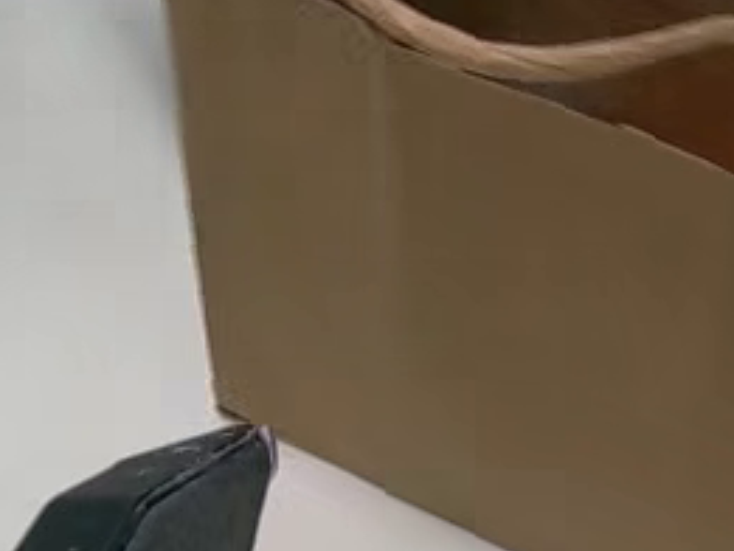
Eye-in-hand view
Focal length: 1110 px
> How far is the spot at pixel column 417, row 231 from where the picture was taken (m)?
0.238 m
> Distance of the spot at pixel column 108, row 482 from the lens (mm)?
83 mm
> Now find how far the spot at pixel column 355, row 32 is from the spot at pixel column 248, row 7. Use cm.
2.6 cm
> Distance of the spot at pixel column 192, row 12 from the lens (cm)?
24.1 cm
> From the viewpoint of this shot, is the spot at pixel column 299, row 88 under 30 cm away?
Yes
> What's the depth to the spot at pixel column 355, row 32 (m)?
0.217 m
